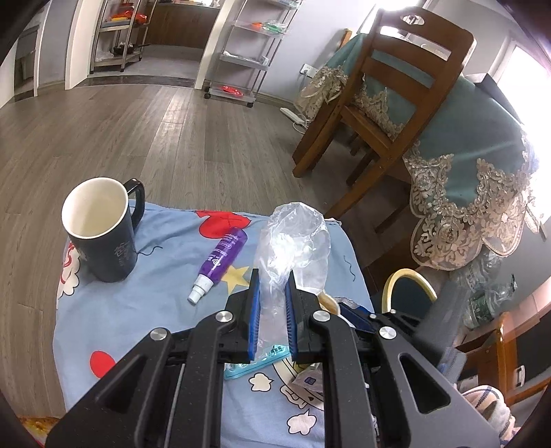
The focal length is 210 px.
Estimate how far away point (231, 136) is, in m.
0.972
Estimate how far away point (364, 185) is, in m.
0.631
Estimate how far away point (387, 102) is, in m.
0.518
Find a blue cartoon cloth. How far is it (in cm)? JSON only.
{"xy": [102, 319], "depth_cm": 17.7}
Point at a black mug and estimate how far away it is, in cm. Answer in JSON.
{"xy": [100, 226], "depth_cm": 20.0}
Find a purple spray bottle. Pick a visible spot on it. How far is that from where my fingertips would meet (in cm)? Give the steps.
Where the fingertips would meet: at (272, 281), depth ≈ 13.1 cm
Purple spray bottle: at (217, 263), depth ≈ 27.4 cm
Ahead = object depth − fingertip depth = 27.4 − 13.1 = 14.3 cm
Right of the fingertips ≈ -7.4 cm
Down from the fingertips ≈ 1.6 cm
Total distance = √(ahead² + right² + down²) = √(14.3² + (-7.4)² + 1.6²) = 16.2 cm
